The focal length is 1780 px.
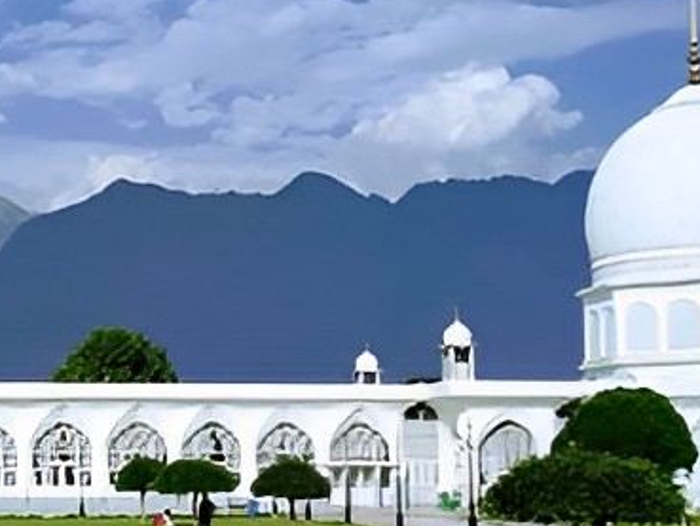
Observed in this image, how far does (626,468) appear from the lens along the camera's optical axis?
2277cm

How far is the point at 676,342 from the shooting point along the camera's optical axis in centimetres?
8043

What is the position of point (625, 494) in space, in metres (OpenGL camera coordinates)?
(3.31, -2.83, -22.47)

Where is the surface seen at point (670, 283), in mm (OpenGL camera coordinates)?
(13776, -890, -80078)

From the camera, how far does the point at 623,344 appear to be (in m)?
81.6

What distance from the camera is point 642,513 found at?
22958 mm

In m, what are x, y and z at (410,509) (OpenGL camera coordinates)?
(2.58, -10.85, -79.65)

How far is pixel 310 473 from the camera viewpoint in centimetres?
5496

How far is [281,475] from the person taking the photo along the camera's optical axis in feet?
176

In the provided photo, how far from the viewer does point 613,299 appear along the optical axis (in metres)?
82.3

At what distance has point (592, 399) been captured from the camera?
224 feet

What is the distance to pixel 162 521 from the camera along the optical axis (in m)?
55.6
